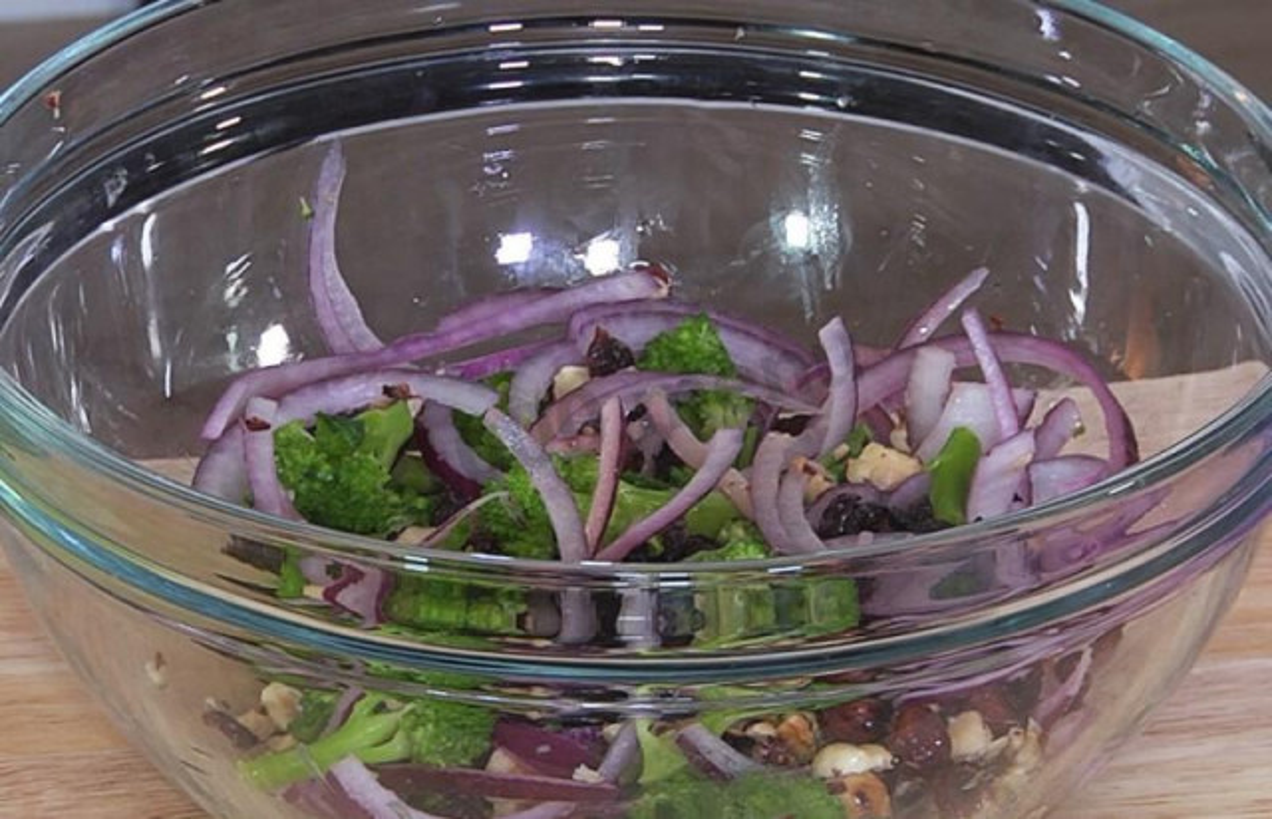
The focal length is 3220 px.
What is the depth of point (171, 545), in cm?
45.9
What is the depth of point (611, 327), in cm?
61.7
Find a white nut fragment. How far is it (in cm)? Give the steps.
Pixel: (849, 760)
Edge pixels: (813, 764), (891, 756)
Size in the image = √((891 − 813)² + (764 − 756)²) = 78 px
Real size ≈ 1.1 cm
Depth = focal length × real size / size in the image = 3220 × 1.1 / 78 = 45.4 cm
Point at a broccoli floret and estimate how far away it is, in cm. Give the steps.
Pixel: (581, 478)
Edge pixels: (479, 513), (736, 507)
Size in the image = √((736 − 479)² + (513 − 507)²) = 257 px
Real size ≈ 4.3 cm
Depth = focal length × real size / size in the image = 3220 × 4.3 / 257 = 53.9 cm
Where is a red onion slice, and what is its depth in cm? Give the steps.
Pixel: (434, 342)
Edge pixels: (207, 418), (664, 275)
Size in the image = √((664 − 207)² + (418 − 275)²) = 479 px
Real size ≈ 9.3 cm
Depth = focal length × real size / size in the image = 3220 × 9.3 / 479 = 62.5 cm
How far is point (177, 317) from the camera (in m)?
0.613
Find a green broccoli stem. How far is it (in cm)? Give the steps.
Pixel: (334, 748)
Edge pixels: (247, 780), (400, 724)
Size in the image = √((400 − 247)² + (780 − 724)²) = 163 px
Real size ≈ 2.4 cm
Depth = focal length × real size / size in the image = 3220 × 2.4 / 163 = 47.4 cm
